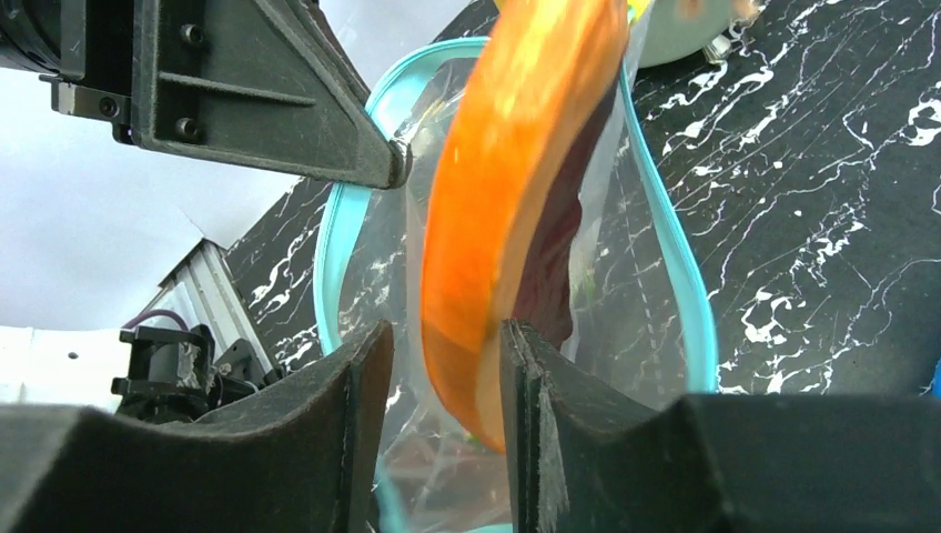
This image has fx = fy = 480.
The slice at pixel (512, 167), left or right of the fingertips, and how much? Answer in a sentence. The lateral offset of the slice at pixel (512, 167) from the gripper fingertips is 1.9 cm right.
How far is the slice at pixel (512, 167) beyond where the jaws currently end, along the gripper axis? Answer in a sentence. To be level with the slice at pixel (512, 167), the gripper must still advance 1.4 cm.
